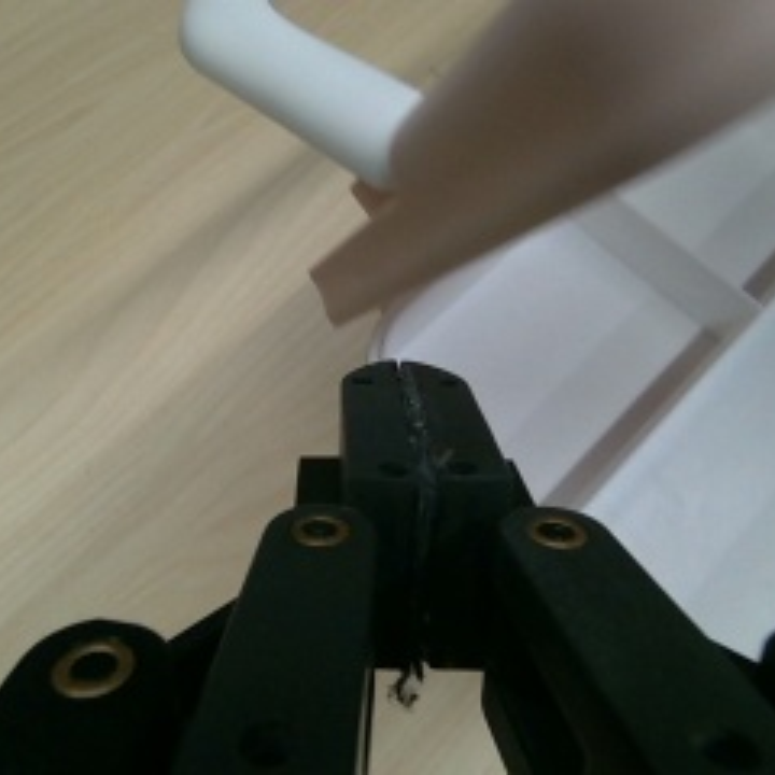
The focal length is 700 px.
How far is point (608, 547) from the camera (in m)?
0.072
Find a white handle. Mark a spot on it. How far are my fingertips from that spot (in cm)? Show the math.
Where the fingertips would meet: pixel (402, 427), depth ~ 11.2 cm
White handle: pixel (301, 75), depth ~ 14.1 cm
Ahead = object depth - fingertip depth = 14.1 - 11.2 = 2.9 cm
Right of the fingertips ~ -1.8 cm
Down from the fingertips ~ -7.0 cm
Distance = sqrt(ahead**2 + right**2 + down**2) = sqrt(2.9**2 + (-1.8)**2 + (-7.0)**2) = 7.8 cm
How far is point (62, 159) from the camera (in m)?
0.381
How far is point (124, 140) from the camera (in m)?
0.387
